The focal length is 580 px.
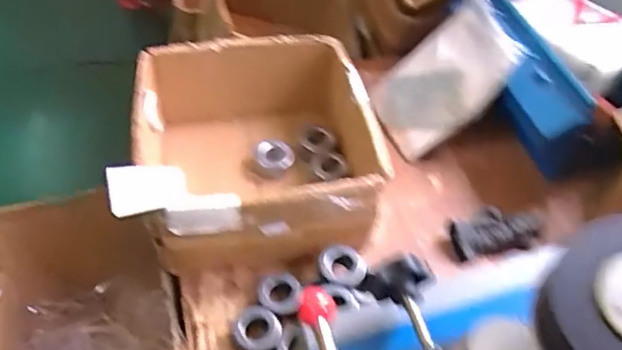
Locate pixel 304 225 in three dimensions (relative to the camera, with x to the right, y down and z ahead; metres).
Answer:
(-0.009, 0.070, 0.797)

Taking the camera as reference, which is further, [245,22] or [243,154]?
[245,22]

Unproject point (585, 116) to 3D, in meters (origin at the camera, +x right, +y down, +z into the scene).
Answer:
(0.424, -0.090, 0.879)

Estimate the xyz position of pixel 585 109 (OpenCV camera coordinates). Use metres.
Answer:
(0.424, -0.102, 0.878)

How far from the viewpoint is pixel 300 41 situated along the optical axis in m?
0.943

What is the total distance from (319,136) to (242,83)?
0.159 m

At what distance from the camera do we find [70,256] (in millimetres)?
1035

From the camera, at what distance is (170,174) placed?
74.6 centimetres

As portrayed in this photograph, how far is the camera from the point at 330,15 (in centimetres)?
135.8

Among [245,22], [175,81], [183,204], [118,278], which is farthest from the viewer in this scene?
[245,22]

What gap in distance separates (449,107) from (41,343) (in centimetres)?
82.4

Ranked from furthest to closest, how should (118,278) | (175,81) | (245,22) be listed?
(245,22) → (118,278) → (175,81)

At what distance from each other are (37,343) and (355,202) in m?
0.642

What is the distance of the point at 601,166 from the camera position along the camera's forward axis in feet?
3.009

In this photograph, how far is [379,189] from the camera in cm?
78.9

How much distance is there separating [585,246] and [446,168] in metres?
0.622

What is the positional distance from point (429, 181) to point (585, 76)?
30.1cm

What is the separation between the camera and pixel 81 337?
3.298 feet

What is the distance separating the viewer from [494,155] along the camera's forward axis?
101.8cm

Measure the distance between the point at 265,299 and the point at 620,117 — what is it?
1.917 ft

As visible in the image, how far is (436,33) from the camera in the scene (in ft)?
3.388

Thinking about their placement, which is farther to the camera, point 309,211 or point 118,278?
point 118,278

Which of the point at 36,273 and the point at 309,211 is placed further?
the point at 36,273
